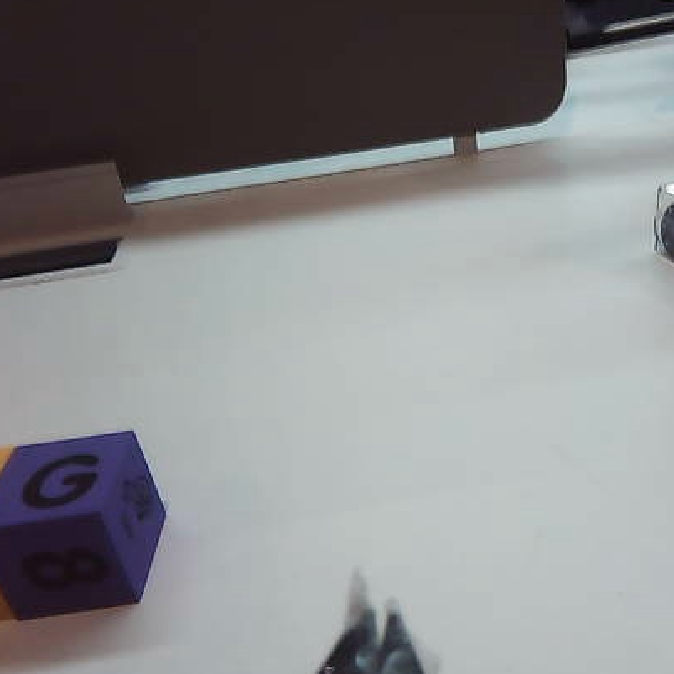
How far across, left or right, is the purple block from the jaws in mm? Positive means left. 139
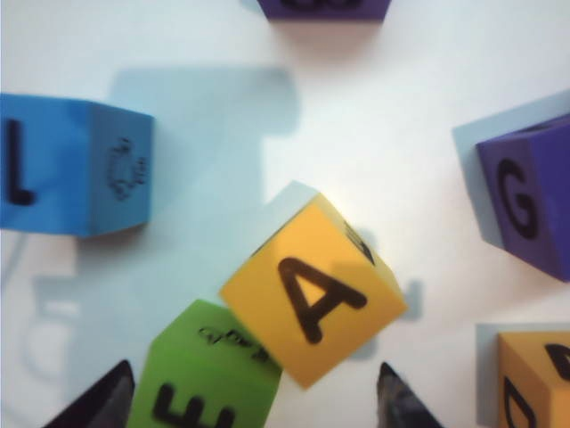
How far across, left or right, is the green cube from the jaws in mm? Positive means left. 23
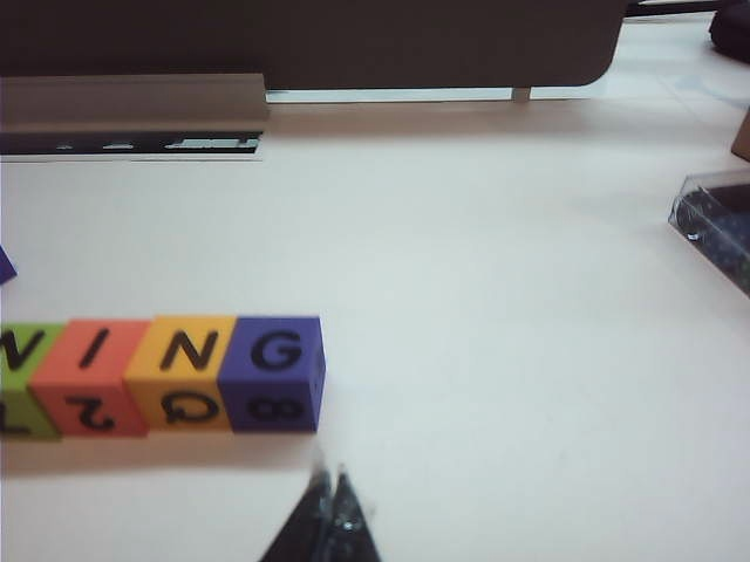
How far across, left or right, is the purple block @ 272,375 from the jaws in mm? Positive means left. 54
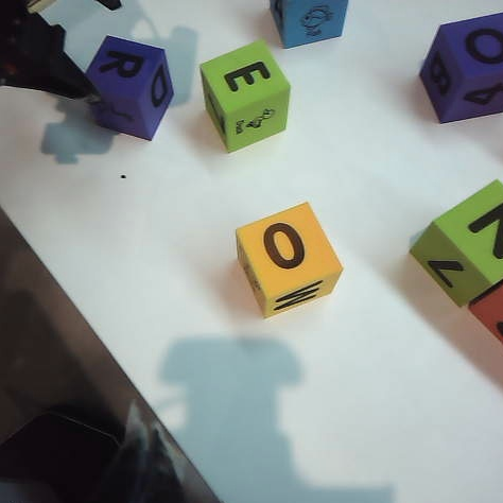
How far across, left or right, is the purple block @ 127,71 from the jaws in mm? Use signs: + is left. 45
